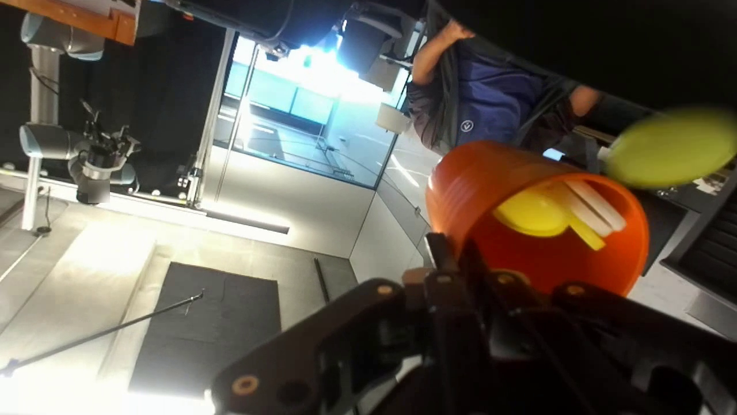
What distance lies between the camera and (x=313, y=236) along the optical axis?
5.539m

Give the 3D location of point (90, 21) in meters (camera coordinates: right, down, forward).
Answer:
(-0.971, -0.654, 1.469)

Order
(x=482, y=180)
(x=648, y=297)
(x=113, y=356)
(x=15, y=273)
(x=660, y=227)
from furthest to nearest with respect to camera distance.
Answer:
(x=15, y=273) > (x=113, y=356) > (x=648, y=297) > (x=660, y=227) > (x=482, y=180)

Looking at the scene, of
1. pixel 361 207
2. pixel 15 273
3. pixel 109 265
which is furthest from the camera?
pixel 361 207

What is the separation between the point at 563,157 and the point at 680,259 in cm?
134.7

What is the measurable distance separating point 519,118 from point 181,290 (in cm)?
350.1

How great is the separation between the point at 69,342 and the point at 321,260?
290.5 centimetres

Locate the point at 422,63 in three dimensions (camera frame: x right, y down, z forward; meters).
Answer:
(0.190, -0.530, 1.531)

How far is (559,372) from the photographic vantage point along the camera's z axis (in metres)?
0.082

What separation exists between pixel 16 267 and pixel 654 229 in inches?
171.18

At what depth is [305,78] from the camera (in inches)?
199.14

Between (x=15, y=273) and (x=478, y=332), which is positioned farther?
(x=15, y=273)

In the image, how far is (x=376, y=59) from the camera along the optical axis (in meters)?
4.438

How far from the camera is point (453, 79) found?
153.7cm

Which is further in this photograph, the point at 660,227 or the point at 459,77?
the point at 660,227

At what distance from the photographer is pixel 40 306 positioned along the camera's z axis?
10.335 feet

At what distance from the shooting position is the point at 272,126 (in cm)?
534.7

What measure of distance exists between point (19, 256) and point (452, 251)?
4.442 meters

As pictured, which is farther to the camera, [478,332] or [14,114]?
[14,114]

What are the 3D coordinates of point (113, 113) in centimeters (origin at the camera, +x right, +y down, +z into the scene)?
(-131.4, -49.4, 216.0)

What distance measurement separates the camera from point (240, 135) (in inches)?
192.08

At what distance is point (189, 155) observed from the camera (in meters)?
2.424

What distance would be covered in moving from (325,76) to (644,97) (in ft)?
16.871
